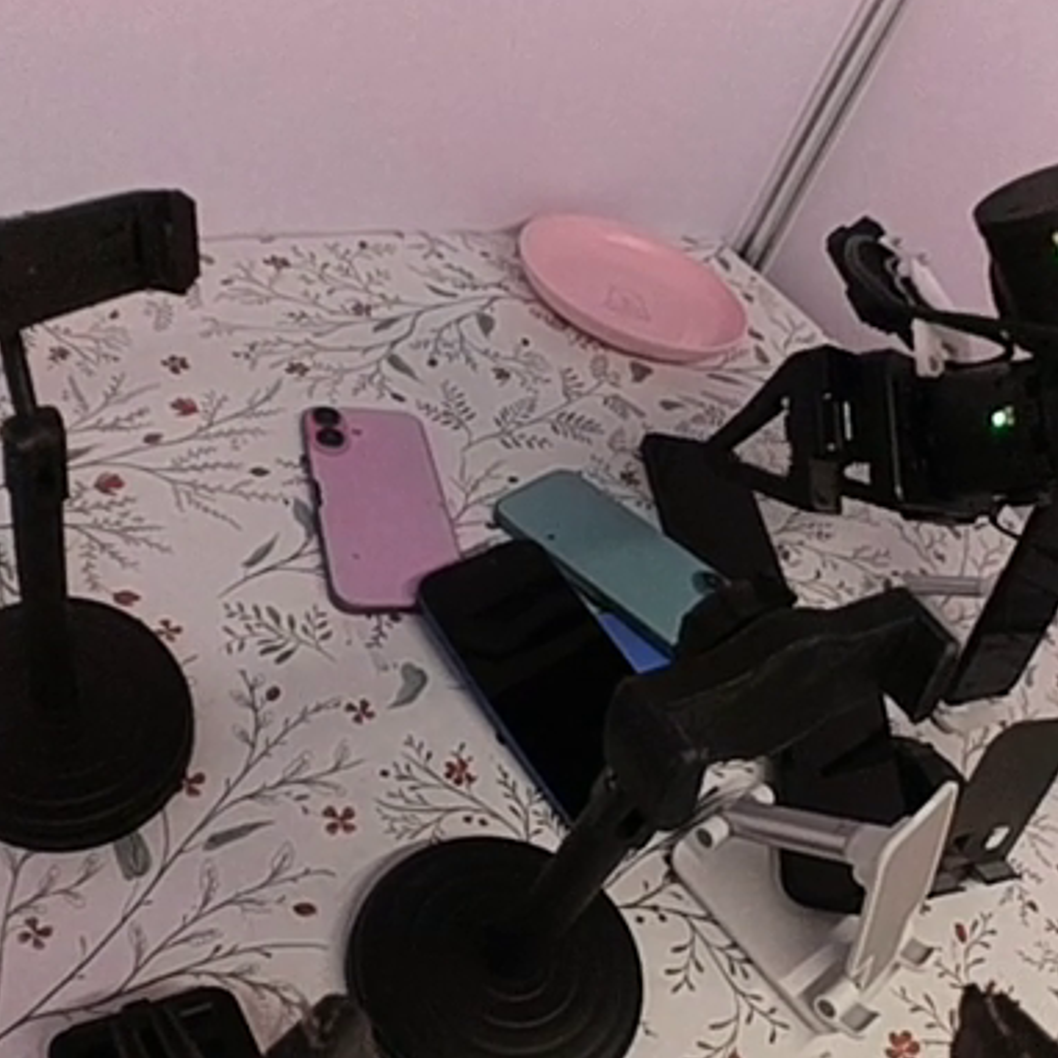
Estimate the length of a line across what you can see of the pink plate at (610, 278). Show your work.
Actual size ≈ 19.6 cm
Edges: (521, 235), (739, 344)
Size in the image = √((739 − 521)² + (344 − 235)²) = 244 px
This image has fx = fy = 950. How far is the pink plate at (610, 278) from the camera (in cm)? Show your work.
Distance from the camera = focal length × actual size / size in the image = 950 × 19.6 / 244 = 76.3 cm
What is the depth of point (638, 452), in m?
0.606
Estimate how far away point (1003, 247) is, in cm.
30.6
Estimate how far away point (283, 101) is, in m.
0.545
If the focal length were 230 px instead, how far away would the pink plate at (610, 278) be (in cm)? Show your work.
Distance from the camera = focal length × actual size / size in the image = 230 × 19.6 / 244 = 18.5 cm
